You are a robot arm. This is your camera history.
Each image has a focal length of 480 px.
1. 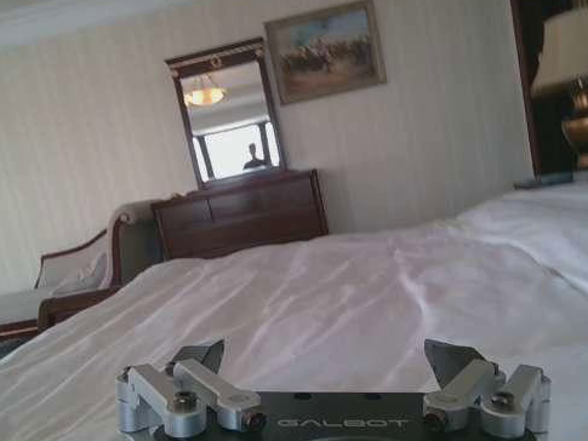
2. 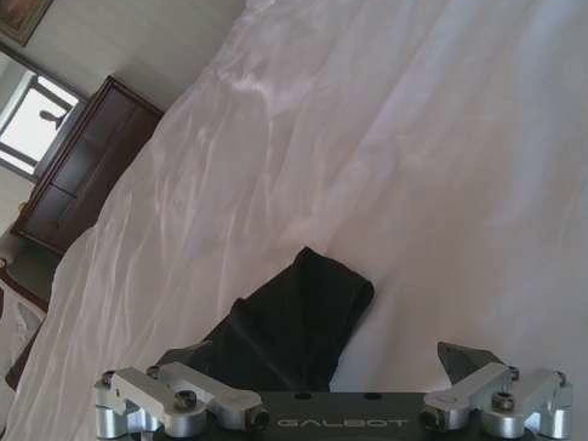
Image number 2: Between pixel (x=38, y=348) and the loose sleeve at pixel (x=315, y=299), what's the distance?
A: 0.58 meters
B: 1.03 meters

B: 1.03 meters

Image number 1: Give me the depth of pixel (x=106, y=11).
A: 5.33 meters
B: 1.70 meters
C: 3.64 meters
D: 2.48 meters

C: 3.64 meters

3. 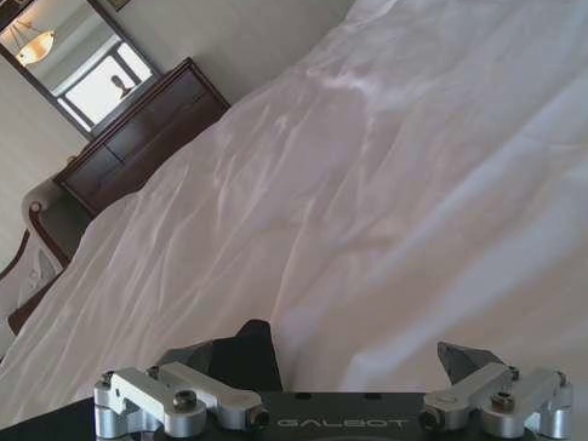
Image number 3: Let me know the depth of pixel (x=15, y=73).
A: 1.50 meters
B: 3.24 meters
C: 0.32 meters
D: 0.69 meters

B: 3.24 meters

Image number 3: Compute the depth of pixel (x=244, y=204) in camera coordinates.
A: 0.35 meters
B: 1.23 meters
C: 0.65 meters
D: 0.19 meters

C: 0.65 meters

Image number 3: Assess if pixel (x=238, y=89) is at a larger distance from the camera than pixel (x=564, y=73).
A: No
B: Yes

B: Yes

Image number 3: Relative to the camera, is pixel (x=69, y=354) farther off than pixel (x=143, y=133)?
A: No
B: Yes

A: No

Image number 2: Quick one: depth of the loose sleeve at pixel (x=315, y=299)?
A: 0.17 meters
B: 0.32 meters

B: 0.32 meters

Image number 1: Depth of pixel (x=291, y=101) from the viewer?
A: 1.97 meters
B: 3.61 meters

B: 3.61 meters

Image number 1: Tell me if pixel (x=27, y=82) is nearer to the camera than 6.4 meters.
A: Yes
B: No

A: Yes

